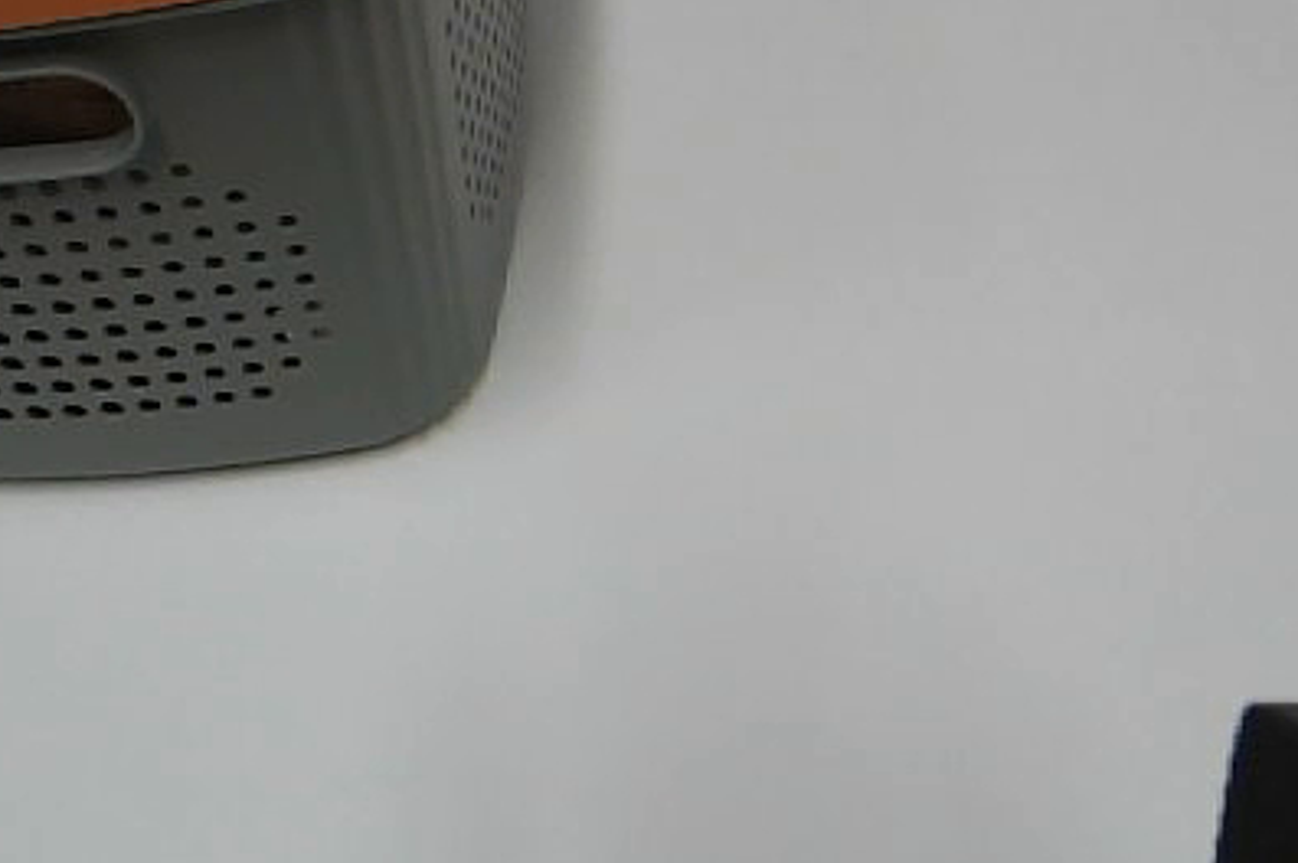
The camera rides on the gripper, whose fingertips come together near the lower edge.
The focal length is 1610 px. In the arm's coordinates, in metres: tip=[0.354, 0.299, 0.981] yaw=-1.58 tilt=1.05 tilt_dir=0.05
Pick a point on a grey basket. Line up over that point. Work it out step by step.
Grey basket: at (93, 321)
Where the gripper would land: below the image
Gap right in the image: about -0.137 m
Gap up in the image: about 0.228 m
Image right, in the arm's axes = (cos(yaw), sin(yaw)) = (cos(-1.58), sin(-1.58)) = (-0.009, -1.000)
Image up, in the arm's axes = (-sin(yaw), cos(yaw)) = (1.000, -0.009)
Move = gap right * image right + gap up * image up = -0.137 * (-0.009, -1.000) + 0.228 * (1.000, -0.009) = (0.229, 0.135) m
Target = tip + move = (0.354, 0.299) + (0.229, 0.135) = (0.583, 0.434) m
Distance to move = sqrt(0.229^2 + 0.135^2) = 0.266 m
Already lined up (within 0.02 m)? 0.266 >= 0.02, so no
